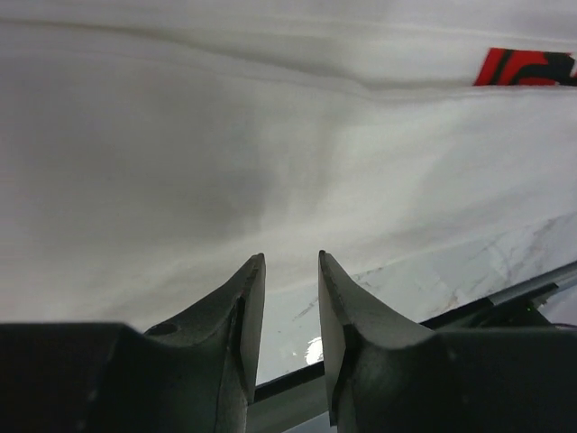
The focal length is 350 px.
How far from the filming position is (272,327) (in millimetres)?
236

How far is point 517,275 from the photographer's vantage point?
43.5 centimetres

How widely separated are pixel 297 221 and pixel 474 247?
8.03 inches

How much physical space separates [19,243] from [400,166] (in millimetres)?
163

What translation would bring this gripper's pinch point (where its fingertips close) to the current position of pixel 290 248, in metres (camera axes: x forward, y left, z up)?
(0.036, 0.000, 0.003)

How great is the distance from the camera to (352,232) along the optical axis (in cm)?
20.1

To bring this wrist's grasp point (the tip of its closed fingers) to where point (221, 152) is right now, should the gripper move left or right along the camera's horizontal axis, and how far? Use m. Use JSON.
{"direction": "left", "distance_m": 0.025}

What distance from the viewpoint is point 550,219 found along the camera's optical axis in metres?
0.344

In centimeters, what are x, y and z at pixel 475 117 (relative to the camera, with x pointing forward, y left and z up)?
(18.0, -9.3, 5.2)

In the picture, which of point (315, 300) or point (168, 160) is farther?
point (315, 300)

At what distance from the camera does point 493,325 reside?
0.506 metres

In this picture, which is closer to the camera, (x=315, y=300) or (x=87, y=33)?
(x=87, y=33)

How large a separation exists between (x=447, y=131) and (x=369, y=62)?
0.070 m

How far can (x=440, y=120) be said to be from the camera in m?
0.170

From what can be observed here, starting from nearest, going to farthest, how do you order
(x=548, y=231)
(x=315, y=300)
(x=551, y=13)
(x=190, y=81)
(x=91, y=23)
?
(x=91, y=23) < (x=190, y=81) < (x=551, y=13) < (x=315, y=300) < (x=548, y=231)

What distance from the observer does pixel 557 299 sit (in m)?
0.676

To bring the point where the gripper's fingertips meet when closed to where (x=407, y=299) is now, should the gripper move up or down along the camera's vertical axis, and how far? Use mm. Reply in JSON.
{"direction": "down", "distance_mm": 54}

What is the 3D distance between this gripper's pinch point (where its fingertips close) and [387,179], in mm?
71

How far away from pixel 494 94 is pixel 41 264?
0.210 m

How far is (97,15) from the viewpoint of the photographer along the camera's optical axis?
0.086 meters

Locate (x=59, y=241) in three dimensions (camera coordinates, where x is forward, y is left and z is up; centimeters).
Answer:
(12.2, 8.2, -0.8)

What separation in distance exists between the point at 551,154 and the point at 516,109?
0.276ft

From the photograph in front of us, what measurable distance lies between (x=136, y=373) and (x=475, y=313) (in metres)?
0.507

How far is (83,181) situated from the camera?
11.2 centimetres

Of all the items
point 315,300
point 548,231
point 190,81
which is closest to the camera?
point 190,81

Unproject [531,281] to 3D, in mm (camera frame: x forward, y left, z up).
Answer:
(486, -331, -88)
